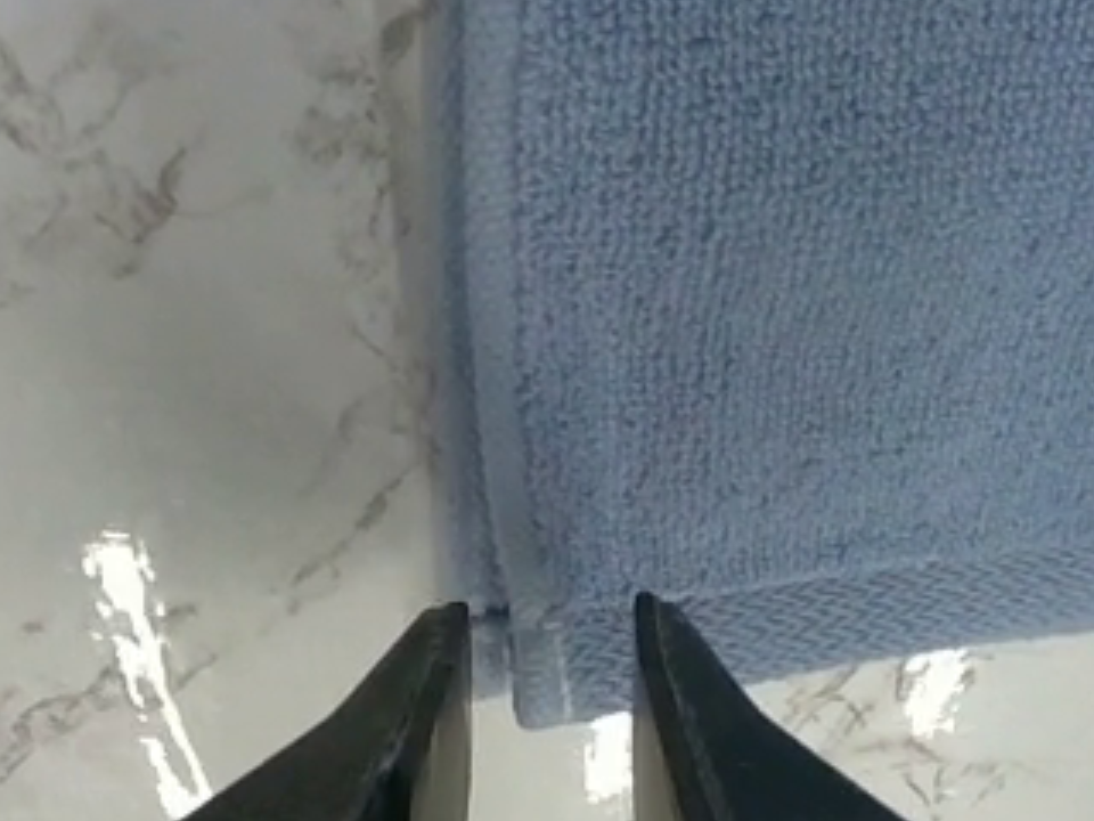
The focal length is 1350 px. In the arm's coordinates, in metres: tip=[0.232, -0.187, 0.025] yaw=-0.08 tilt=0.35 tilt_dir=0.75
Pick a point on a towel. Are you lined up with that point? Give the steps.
Towel: pixel (1037, 90)
Going straight down, the gripper lands at: (527, 587)
Error right in the image ≈ 0.055 m
Error up in the image ≈ 0.054 m
Image right, in the arm's axes = (cos(yaw), sin(yaw)) = (cos(-0.08), sin(-0.08)) = (0.997, -0.080)
Image up, in the arm's axes = (-sin(yaw), cos(yaw)) = (0.080, 0.997)
Move = error right * image right + error up * image up = 0.055 * (0.997, -0.080) + 0.054 * (0.080, 0.997) = (0.059, 0.049) m
Goal = tip + move = (0.232, -0.187) + (0.059, 0.049) = (0.291, -0.138) m
Length of the move = sqrt(0.059^2 + 0.049^2) = 0.077 m
Lined up (within 0.02 m)? 0.077 >= 0.02, so no
